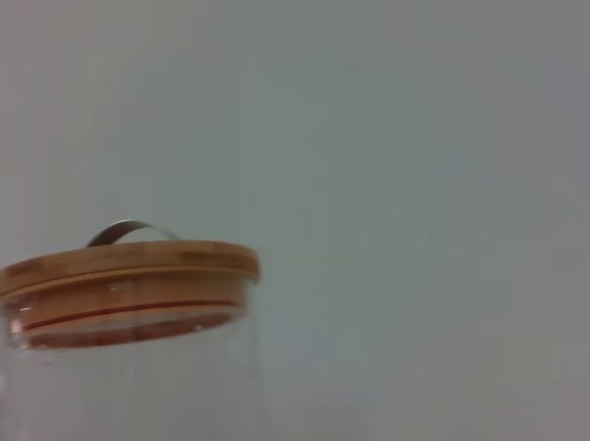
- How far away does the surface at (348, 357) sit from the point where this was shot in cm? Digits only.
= 47.3
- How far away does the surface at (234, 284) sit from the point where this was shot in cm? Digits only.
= 33.6
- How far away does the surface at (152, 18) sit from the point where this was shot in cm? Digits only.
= 54.1
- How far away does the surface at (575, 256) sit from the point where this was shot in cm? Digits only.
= 43.7
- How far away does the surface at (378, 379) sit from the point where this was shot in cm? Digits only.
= 46.5
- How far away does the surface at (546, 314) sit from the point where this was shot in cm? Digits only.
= 43.9
